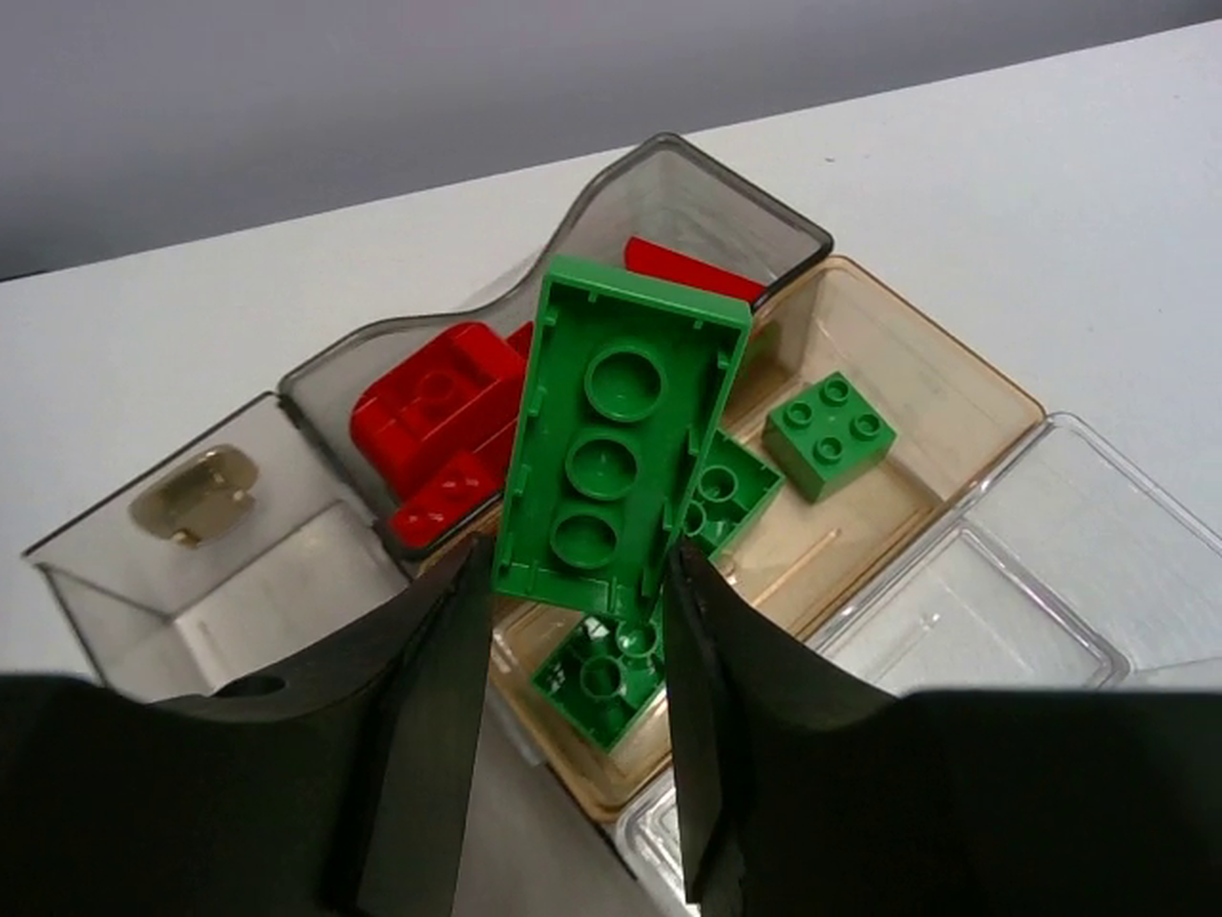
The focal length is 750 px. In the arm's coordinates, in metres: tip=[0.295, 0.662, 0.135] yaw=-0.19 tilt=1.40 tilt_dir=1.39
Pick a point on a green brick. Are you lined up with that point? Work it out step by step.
Green brick: pixel (604, 673)
Going straight down, the gripper lands at: (579, 553)
Offset right in the picture ~ 0.001 m
Offset up in the picture ~ -0.003 m
Picture right, in the arm's axes = (cos(yaw), sin(yaw)) = (cos(-0.19), sin(-0.19)) = (0.982, -0.189)
Picture up, in the arm's axes = (-sin(yaw), cos(yaw)) = (0.189, 0.982)
Move = offset right * picture right + offset up * picture up = 0.001 * (0.982, -0.189) + (-0.003) * (0.189, 0.982) = (0.000, -0.003) m
Goal = tip + move = (0.295, 0.662) + (0.000, -0.003) = (0.295, 0.659) m
Length of the move = sqrt(0.000**2 + (-0.003)**2) = 0.003 m
Lined up (within 0.02 m)? 0.003 < 0.02, so yes
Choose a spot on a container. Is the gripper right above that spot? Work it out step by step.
Container: pixel (249, 545)
Going straight down, the gripper lands at: (579, 553)
Offset right in the picture ~ -0.126 m
Offset up in the picture ~ 0.045 m
Picture right, in the arm's axes = (cos(yaw), sin(yaw)) = (cos(-0.19), sin(-0.19)) = (0.982, -0.189)
Picture up, in the arm's axes = (-sin(yaw), cos(yaw)) = (0.189, 0.982)
Move = offset right * picture right + offset up * picture up = -0.126 * (0.982, -0.189) + 0.045 * (0.189, 0.982) = (-0.115, 0.068) m
Goal = tip + move = (0.295, 0.662) + (-0.115, 0.068) = (0.180, 0.730) m
Length of the move = sqrt((-0.115)**2 + 0.068**2) = 0.134 m
Lined up (within 0.02 m)? 0.134 >= 0.02, so no
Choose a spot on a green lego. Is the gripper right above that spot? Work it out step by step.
Green lego: pixel (825, 438)
Going straight down, the gripper lands at: (579, 553)
Offset right in the picture ~ 0.074 m
Offset up in the picture ~ 0.072 m
Picture right, in the arm's axes = (cos(yaw), sin(yaw)) = (cos(-0.19), sin(-0.19)) = (0.982, -0.189)
Picture up, in the arm's axes = (-sin(yaw), cos(yaw)) = (0.189, 0.982)
Move = offset right * picture right + offset up * picture up = 0.074 * (0.982, -0.189) + 0.072 * (0.189, 0.982) = (0.086, 0.057) m
Goal = tip + move = (0.295, 0.662) + (0.086, 0.057) = (0.381, 0.719) m
Length of the move = sqrt(0.086**2 + 0.057**2) = 0.103 m
Lined up (within 0.02 m)? 0.103 >= 0.02, so no
